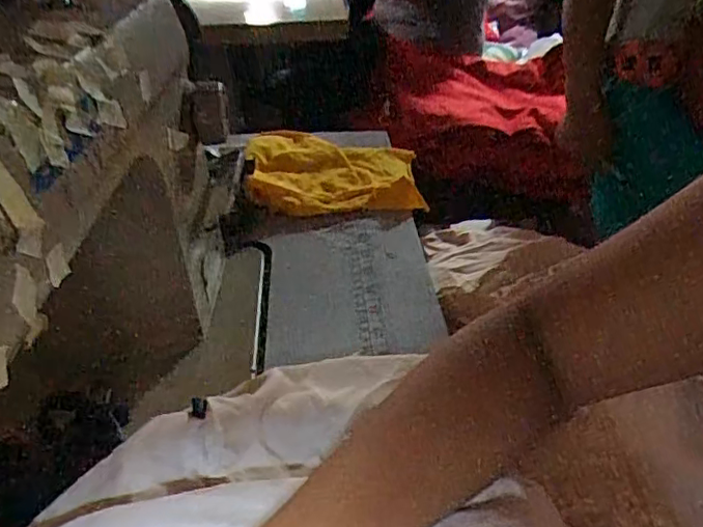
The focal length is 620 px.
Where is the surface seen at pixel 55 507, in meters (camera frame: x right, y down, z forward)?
(-0.138, 0.114, 0.288)

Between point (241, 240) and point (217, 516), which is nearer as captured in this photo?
point (217, 516)

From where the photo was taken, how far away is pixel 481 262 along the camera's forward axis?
0.66m

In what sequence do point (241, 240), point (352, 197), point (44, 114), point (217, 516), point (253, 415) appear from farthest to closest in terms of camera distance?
point (352, 197) → point (241, 240) → point (253, 415) → point (217, 516) → point (44, 114)

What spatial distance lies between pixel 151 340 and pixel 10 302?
22.5 cm

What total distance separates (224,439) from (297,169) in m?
0.35

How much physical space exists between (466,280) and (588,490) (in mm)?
233

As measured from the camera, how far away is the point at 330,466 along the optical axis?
32.8 cm

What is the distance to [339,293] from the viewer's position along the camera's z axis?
54.1 cm

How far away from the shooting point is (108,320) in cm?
37.0

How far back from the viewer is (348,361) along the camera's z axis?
0.38 meters

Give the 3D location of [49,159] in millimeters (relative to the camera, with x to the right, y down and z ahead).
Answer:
(-103, -35, 210)

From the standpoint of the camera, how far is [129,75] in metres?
0.30

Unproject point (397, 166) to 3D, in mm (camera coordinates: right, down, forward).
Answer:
(49, -102, 651)

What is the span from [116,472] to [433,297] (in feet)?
1.04

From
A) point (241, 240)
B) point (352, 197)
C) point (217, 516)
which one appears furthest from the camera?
point (352, 197)

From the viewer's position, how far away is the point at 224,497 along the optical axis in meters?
0.29

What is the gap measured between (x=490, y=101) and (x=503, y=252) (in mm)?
772

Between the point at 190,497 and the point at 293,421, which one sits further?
the point at 293,421

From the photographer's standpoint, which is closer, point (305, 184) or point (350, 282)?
point (350, 282)

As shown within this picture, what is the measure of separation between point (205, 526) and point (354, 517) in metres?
0.07

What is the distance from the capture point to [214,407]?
32.5cm

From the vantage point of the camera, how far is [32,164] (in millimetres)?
201
